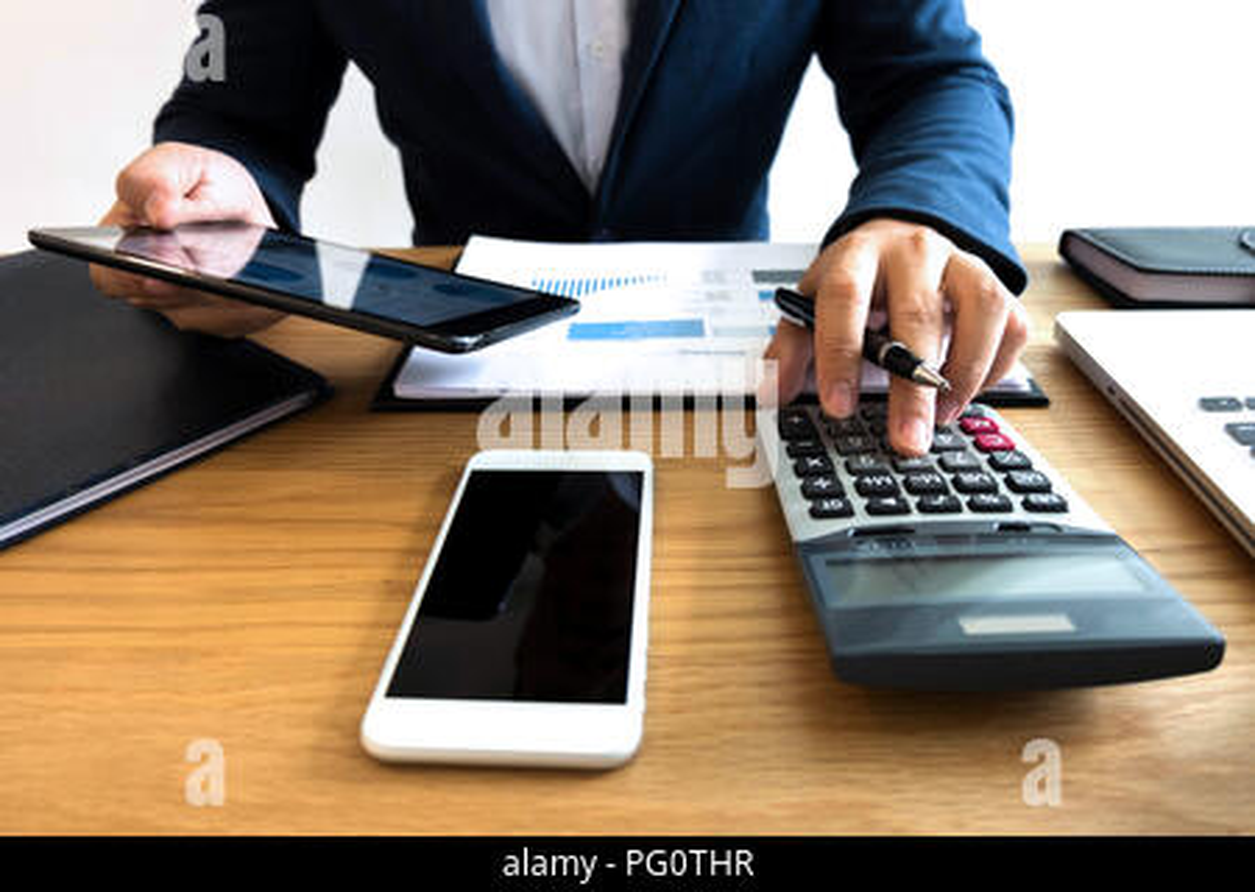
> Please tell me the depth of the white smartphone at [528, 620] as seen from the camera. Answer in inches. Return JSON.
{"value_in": 11.8}
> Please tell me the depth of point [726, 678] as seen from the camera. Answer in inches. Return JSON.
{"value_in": 11.6}
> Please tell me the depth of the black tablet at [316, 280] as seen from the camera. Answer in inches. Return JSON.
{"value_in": 16.2}
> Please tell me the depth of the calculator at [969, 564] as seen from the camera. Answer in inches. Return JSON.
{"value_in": 12.1}
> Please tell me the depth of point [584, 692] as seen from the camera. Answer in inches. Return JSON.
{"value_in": 10.9}
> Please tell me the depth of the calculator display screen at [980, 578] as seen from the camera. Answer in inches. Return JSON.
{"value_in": 11.8}
